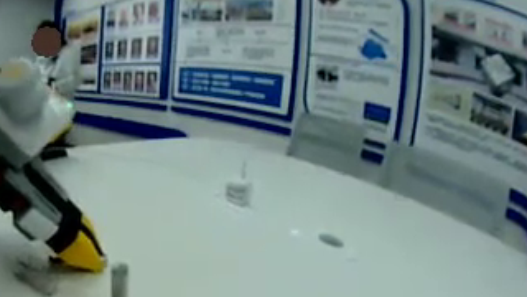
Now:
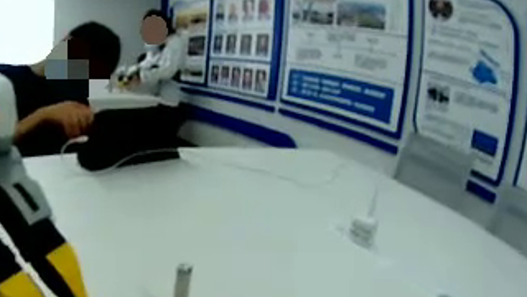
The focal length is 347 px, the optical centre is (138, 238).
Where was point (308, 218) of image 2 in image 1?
[187, 191]
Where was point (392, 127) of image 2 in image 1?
[283, 111]
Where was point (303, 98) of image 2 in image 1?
[194, 93]
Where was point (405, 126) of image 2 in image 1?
[296, 108]
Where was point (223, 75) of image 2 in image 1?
[115, 80]
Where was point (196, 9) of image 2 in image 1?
[88, 18]
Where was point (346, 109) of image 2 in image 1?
[237, 99]
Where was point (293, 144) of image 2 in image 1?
[185, 137]
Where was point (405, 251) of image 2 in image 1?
[286, 207]
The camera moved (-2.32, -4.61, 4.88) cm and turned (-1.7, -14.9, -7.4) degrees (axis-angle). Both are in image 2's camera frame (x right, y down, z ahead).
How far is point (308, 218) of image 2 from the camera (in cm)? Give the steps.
Match in image 1: (187, 191)
Lens distortion: too large to triangulate
Depth by eye ≈ 50.3 cm
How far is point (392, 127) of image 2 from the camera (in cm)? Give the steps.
Match in image 1: (283, 111)
Lens distortion: too large to triangulate
Depth by eye ≈ 171.5 cm
